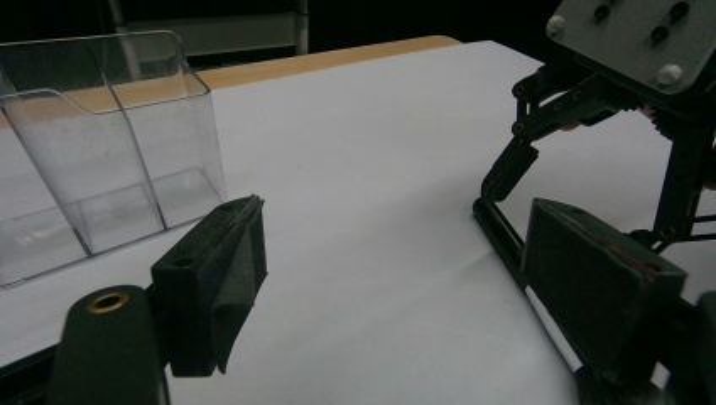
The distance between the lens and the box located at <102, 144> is 176 mm.
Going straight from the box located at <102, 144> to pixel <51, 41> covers 69 mm.
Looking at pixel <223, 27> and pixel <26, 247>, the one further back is pixel <223, 27>.
